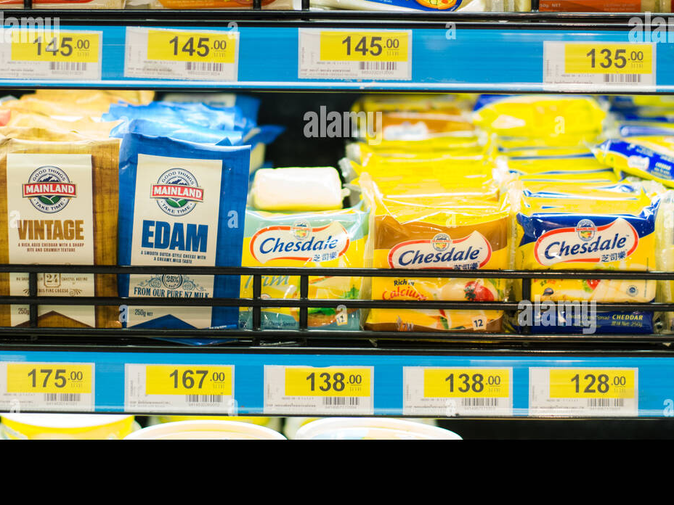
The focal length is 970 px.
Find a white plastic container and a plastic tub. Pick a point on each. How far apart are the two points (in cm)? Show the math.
White plastic container: at (205, 431), depth ≈ 63.1 cm
Plastic tub: at (371, 431), depth ≈ 64.4 cm
Gap in the image plane ≈ 10.9 cm
Depth gap = 64.4 - 63.1 = 1.3 cm
Distance = sqrt(gap in the image plane^2 + depth gap^2) = sqrt(10.9^2 + 1.3^2) = 11.0 cm
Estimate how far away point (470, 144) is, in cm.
73.0
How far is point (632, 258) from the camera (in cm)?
55.5
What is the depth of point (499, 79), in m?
0.514
